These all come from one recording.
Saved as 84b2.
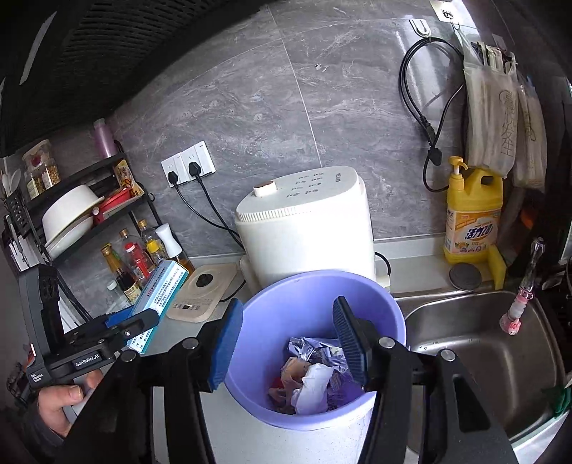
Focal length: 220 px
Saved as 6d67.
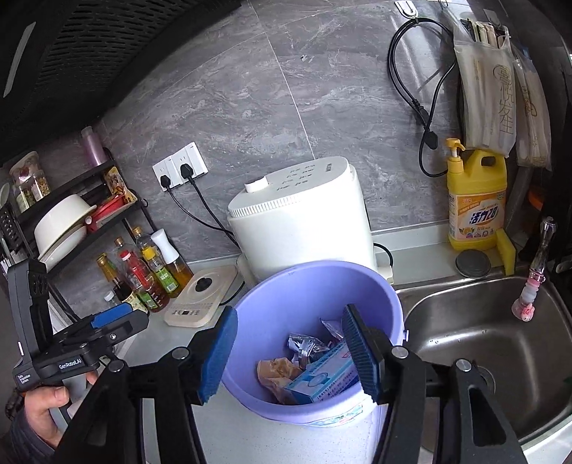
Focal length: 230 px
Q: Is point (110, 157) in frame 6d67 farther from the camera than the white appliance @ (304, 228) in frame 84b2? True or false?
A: true
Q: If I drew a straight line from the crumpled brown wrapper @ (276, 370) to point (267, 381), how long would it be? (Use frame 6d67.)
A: 0.019 m
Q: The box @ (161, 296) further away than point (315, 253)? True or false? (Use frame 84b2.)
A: false
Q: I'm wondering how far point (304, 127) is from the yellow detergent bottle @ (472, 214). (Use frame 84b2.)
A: 0.389 m
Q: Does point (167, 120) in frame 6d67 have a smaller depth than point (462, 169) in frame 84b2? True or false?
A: false
